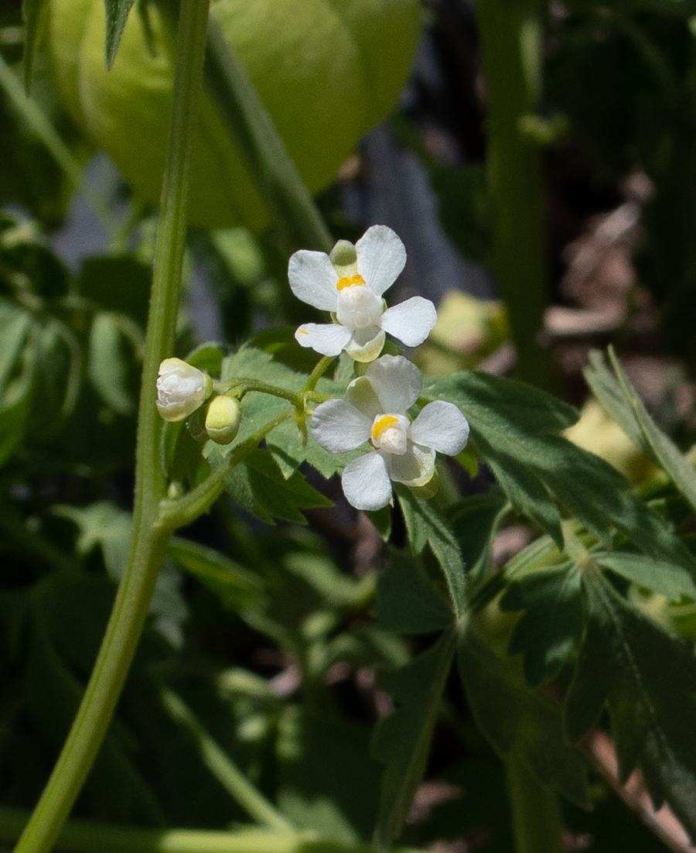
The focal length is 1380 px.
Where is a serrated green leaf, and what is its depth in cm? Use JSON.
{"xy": [551, 464], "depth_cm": 9.6}
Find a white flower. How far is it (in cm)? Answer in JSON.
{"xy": [387, 431], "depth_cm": 8.4}
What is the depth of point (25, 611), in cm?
15.1
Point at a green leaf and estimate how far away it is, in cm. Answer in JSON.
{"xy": [518, 711], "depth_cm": 11.2}
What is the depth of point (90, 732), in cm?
9.8
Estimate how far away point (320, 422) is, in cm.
8.3
